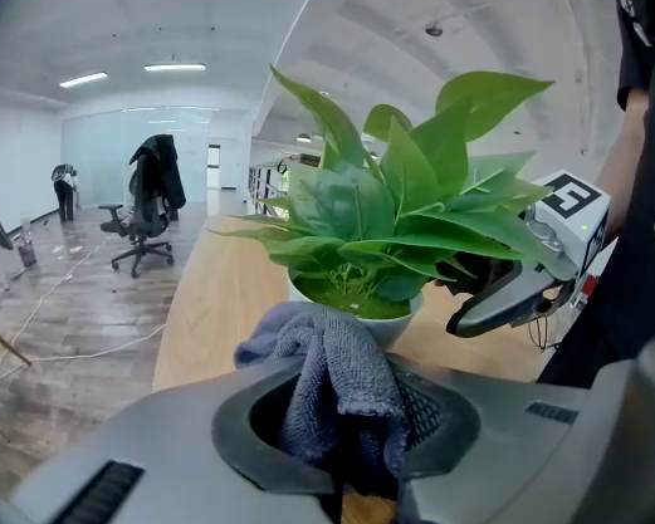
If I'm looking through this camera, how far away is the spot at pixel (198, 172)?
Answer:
385.2 centimeters
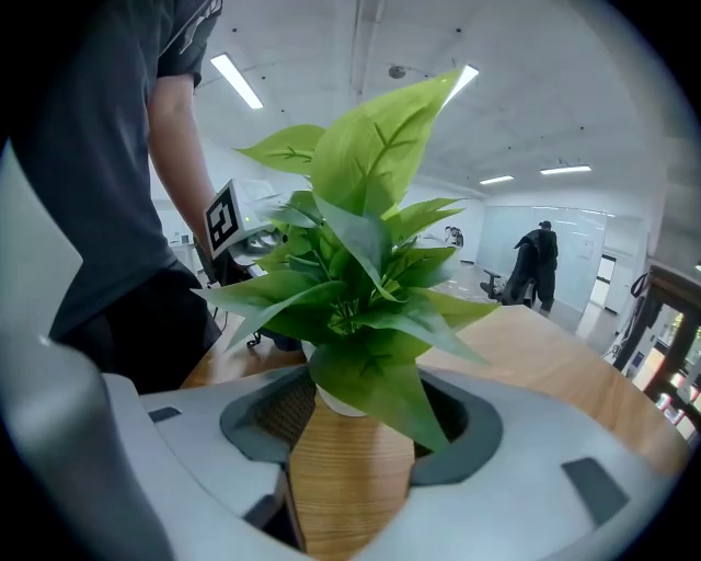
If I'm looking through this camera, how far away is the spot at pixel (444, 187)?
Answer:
445.2 centimeters
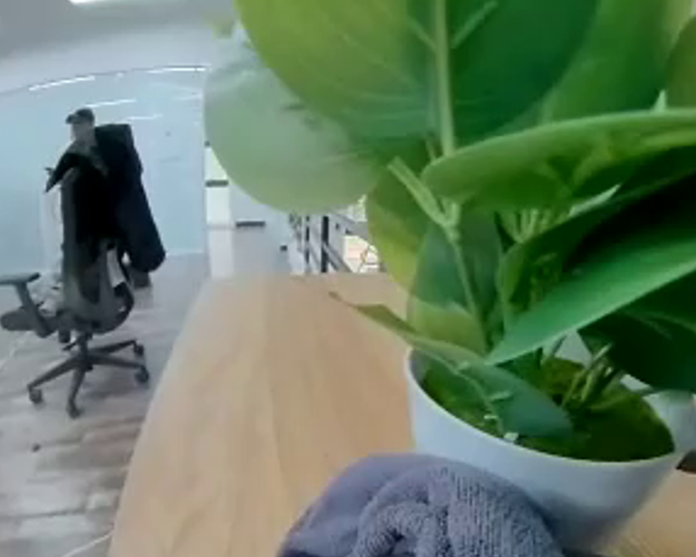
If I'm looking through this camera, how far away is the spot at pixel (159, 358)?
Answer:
216.1 centimeters
